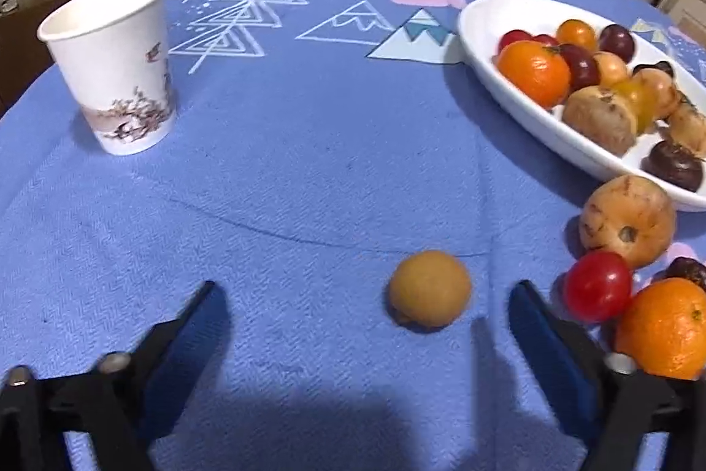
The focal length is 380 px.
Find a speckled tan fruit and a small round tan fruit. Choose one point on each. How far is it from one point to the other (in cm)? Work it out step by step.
Speckled tan fruit: pixel (627, 219), depth: about 13.2 cm
Small round tan fruit: pixel (428, 288), depth: about 11.9 cm
Difference in the image plane: about 9.2 cm
Depth difference = 13.2 - 11.9 = 1.3 cm
Total distance = sqrt(difference in the image plane^2 + depth difference^2) = sqrt(9.2^2 + 1.3^2) = 9.3 cm
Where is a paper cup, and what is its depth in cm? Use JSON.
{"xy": [117, 66], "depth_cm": 14.4}
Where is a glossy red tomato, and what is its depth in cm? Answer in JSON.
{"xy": [597, 285], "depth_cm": 12.0}
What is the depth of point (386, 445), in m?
0.103
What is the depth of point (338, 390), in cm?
11.5
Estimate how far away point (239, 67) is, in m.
0.248
